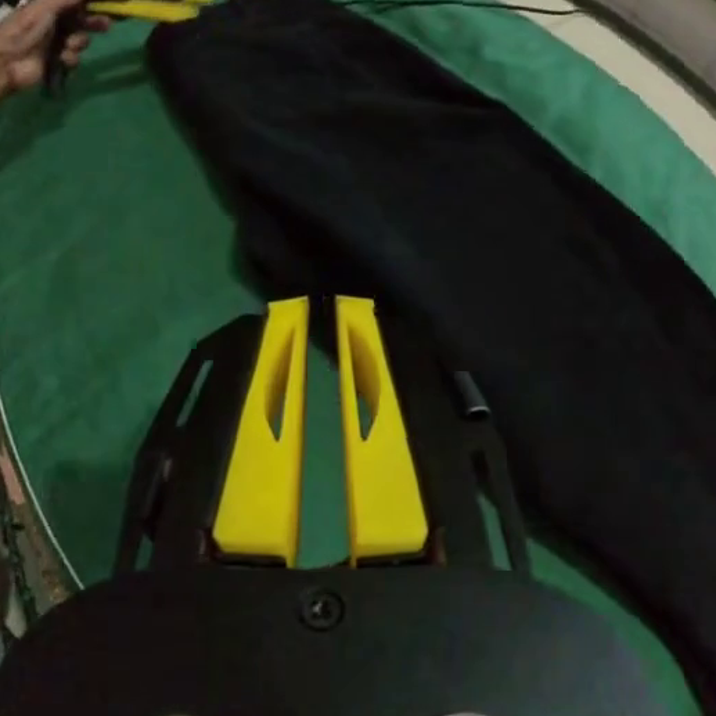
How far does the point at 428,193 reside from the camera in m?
0.274

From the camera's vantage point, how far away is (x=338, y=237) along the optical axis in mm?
240

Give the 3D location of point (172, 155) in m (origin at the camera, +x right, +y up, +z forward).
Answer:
(-0.161, 0.173, 0.280)

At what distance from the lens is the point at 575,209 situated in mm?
287

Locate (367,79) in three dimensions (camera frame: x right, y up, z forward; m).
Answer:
(0.013, 0.262, 0.307)

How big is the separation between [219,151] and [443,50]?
308mm

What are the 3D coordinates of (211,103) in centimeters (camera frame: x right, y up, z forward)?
(-12.9, 22.3, 27.8)

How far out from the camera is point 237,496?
0.220ft

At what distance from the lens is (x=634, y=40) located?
2.000 feet

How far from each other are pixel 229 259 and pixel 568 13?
0.677m

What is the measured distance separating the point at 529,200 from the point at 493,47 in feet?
0.836

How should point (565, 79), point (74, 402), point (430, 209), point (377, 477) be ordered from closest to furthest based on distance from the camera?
1. point (377, 477)
2. point (74, 402)
3. point (430, 209)
4. point (565, 79)

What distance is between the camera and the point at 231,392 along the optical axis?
8.5 centimetres

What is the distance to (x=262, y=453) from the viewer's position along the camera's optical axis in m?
0.074

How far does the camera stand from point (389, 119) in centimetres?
28.9

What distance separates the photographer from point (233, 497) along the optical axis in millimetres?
67

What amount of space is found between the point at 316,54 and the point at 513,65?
0.234 meters

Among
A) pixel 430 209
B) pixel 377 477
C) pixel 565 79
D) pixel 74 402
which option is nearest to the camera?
pixel 377 477

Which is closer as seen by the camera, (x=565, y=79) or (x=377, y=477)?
(x=377, y=477)

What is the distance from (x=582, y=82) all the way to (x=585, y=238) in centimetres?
25.3

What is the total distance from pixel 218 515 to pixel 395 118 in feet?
1.077

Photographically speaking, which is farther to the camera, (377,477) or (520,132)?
(520,132)

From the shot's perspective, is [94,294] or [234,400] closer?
[234,400]
